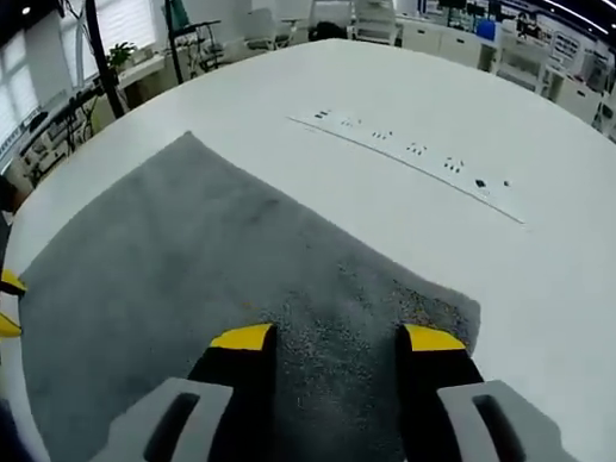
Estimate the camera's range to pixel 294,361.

12.5 centimeters.

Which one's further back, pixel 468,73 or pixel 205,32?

Pixel 205,32.

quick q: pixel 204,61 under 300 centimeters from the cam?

Yes.

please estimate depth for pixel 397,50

61.3 centimeters.

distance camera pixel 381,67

46.6 centimeters.

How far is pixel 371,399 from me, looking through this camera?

10.6 centimeters.

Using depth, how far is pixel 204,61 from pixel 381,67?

218.6 centimeters.

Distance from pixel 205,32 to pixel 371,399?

234.2 centimeters.

